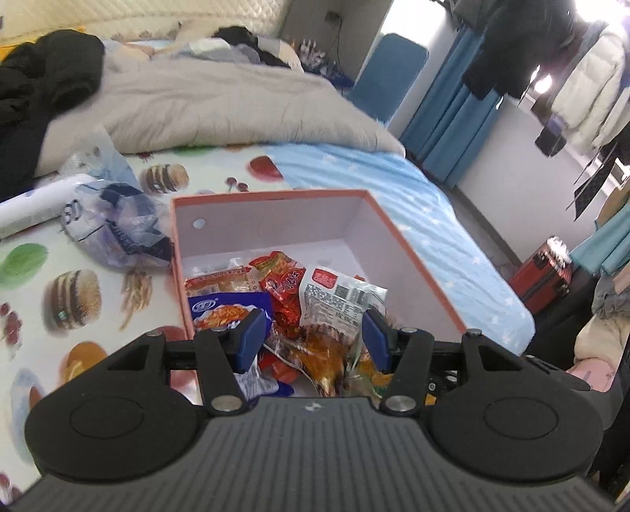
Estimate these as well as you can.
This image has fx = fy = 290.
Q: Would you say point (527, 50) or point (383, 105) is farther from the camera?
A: point (383, 105)
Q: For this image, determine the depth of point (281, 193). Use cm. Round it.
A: 41 cm
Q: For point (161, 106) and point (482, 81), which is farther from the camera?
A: point (482, 81)
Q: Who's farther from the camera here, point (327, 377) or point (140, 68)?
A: point (140, 68)
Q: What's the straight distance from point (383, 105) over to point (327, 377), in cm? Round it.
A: 163 cm
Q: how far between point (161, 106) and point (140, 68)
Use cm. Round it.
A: 32 cm
